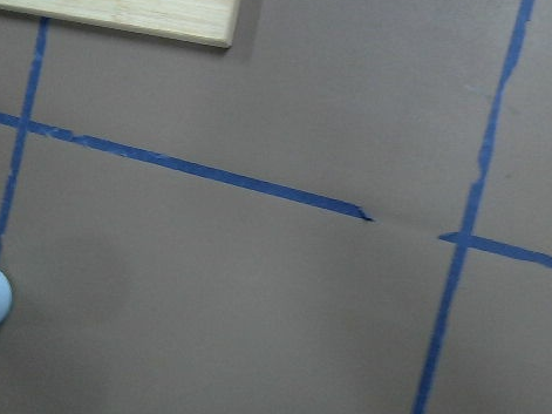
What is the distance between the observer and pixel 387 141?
0.43 m

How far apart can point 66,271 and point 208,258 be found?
0.431 ft

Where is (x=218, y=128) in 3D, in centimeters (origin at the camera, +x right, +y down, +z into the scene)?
(-4.8, -6.6, 46.1)

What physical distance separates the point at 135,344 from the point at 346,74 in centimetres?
29.2

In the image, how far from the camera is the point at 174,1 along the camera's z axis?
0.45m

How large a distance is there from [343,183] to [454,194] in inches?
3.46

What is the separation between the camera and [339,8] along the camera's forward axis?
0.44 metres

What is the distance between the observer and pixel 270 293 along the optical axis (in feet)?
1.49

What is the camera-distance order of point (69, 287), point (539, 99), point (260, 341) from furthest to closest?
point (69, 287)
point (260, 341)
point (539, 99)

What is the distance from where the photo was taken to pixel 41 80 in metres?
0.49

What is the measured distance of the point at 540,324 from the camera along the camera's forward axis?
409mm

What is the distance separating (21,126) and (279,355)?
30.6cm

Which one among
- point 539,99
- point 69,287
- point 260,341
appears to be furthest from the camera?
point 69,287

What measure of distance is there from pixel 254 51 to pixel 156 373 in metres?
0.29

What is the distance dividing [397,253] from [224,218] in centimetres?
14.7

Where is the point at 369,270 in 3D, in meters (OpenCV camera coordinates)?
(0.076, 0.051, 0.436)

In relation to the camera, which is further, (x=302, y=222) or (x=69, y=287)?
(x=69, y=287)

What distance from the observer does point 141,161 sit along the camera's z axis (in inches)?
18.77

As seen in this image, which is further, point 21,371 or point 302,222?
point 21,371

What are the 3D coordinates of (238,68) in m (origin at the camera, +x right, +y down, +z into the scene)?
(-0.031, -0.116, 0.457)

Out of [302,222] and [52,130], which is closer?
[302,222]

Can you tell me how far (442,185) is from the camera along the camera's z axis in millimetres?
423

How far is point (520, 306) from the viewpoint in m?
0.41
